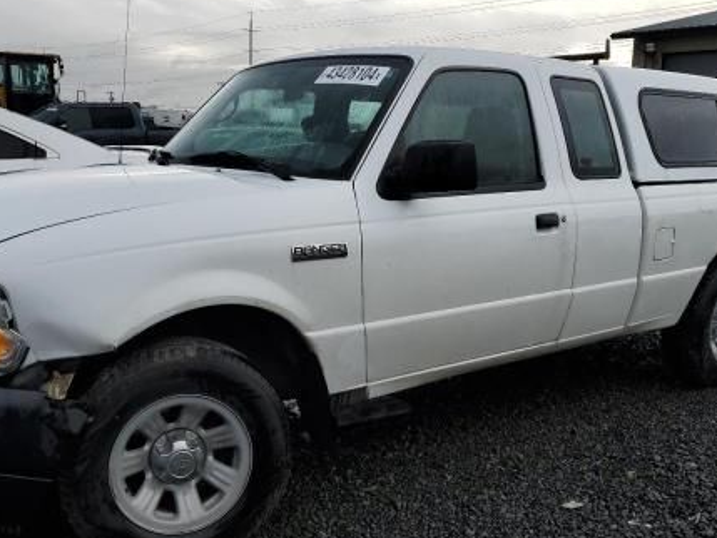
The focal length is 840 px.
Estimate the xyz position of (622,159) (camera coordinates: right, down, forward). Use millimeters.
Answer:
(1367, -566, 4478)

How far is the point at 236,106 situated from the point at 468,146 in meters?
1.34

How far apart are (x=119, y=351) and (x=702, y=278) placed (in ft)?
12.0

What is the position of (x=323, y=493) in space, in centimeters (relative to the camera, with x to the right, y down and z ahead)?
(-15, 95, 355)

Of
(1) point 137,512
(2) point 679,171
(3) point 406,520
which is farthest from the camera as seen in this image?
(2) point 679,171

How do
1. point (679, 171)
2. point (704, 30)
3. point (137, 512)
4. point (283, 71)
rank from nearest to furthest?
point (137, 512) → point (283, 71) → point (679, 171) → point (704, 30)

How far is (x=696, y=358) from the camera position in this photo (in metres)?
5.08

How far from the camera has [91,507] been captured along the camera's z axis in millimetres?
2604

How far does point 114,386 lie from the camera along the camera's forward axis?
2.60 m

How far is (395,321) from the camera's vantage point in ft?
11.1

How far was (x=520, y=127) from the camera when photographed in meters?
4.01

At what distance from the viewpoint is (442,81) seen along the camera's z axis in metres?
3.70

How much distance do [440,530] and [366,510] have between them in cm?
32

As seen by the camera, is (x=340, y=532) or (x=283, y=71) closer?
(x=340, y=532)

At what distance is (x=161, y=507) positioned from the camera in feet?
9.41

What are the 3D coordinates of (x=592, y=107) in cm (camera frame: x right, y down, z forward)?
(120, -82, 442)

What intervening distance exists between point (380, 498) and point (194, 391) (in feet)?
3.69

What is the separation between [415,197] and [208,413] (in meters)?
1.22

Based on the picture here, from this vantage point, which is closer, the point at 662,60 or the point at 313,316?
the point at 313,316

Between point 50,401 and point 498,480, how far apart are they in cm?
206

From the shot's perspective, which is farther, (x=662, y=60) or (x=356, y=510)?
(x=662, y=60)

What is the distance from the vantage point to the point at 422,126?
141 inches

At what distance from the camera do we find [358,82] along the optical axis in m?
3.65
